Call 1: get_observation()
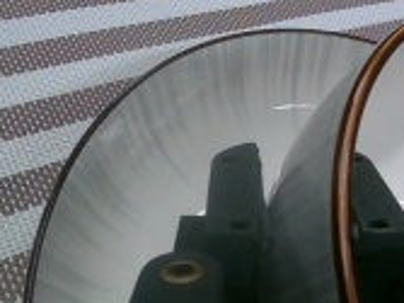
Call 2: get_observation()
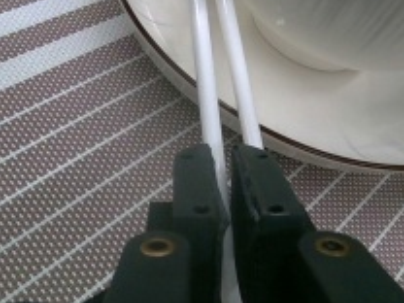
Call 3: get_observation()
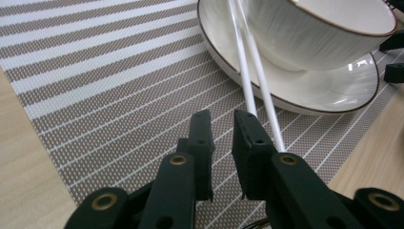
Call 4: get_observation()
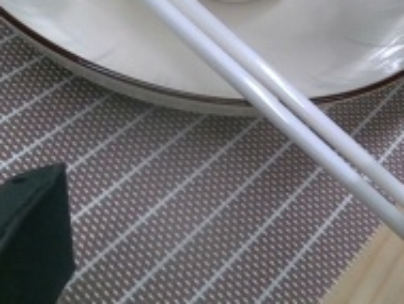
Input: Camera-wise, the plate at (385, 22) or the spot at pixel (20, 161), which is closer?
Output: the spot at pixel (20, 161)
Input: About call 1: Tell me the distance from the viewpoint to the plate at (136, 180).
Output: 0.14 meters
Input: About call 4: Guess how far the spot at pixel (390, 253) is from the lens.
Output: 0.14 meters
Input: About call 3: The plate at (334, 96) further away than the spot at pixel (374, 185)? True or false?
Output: true
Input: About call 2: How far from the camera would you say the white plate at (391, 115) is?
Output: 0.18 meters
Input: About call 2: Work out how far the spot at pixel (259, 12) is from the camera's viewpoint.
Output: 0.15 meters
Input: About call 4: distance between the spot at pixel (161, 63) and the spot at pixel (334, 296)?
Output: 0.09 meters
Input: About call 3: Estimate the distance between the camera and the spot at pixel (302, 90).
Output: 0.19 meters
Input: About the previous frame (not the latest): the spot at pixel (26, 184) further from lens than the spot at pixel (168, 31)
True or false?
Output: false
